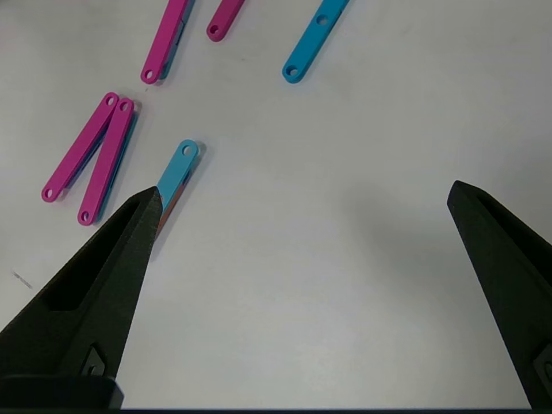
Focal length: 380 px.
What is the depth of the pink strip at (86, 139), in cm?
38.6
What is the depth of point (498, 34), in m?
0.28
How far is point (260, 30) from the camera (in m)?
0.34
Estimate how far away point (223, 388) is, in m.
0.29
